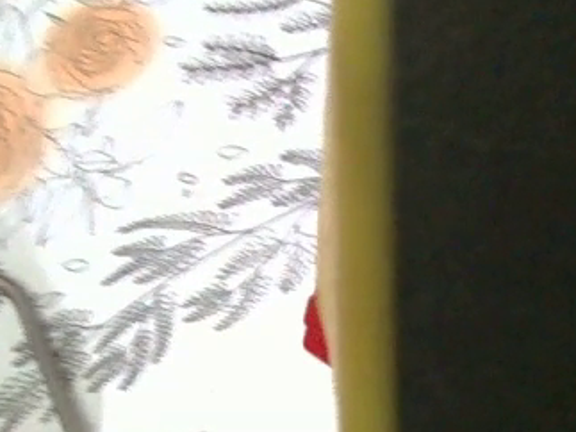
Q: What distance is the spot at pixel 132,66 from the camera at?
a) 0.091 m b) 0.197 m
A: b)
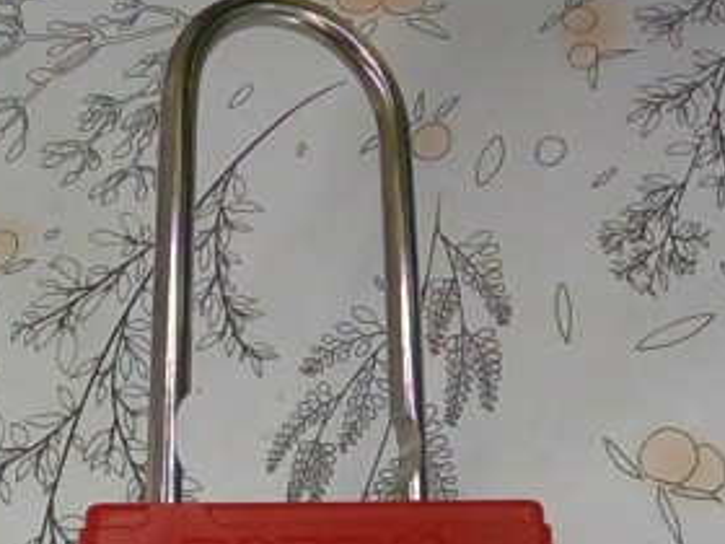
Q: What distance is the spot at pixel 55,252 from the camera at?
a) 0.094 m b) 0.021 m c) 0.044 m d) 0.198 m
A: d)
